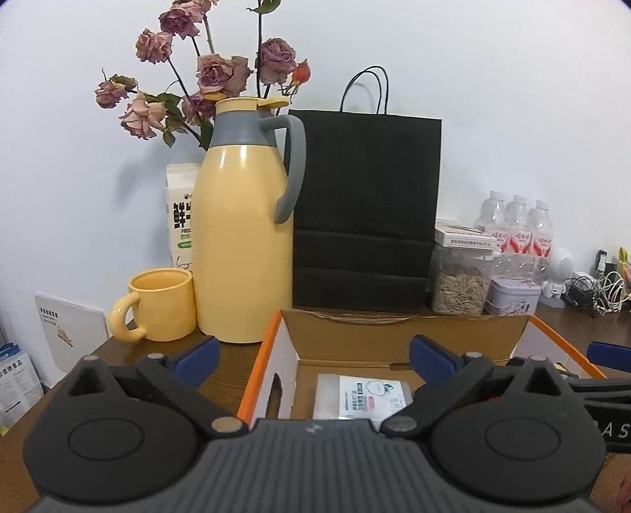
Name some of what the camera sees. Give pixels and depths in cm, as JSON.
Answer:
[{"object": "labelled bottle", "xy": [363, 399], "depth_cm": 21.9}]

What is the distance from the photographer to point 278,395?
0.769ft

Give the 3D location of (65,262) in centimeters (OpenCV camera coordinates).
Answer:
(-77.7, 1.2, 68.3)

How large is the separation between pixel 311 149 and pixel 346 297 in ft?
0.826

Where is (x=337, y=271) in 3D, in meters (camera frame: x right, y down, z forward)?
(0.036, 0.024, 0.492)

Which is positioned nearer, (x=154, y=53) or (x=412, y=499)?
(x=412, y=499)

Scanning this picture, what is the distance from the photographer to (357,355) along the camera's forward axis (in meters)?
0.332

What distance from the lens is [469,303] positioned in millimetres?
467

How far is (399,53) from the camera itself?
19.18 inches

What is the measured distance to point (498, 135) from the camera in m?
0.508

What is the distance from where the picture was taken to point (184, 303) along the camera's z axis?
366mm

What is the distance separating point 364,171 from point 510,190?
1.154 ft

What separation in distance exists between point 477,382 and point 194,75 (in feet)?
2.311

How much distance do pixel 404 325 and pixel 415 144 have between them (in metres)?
0.282

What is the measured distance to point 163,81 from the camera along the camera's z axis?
53.8 cm

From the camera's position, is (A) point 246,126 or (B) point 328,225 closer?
(A) point 246,126

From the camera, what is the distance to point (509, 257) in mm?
515

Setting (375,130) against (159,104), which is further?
(375,130)
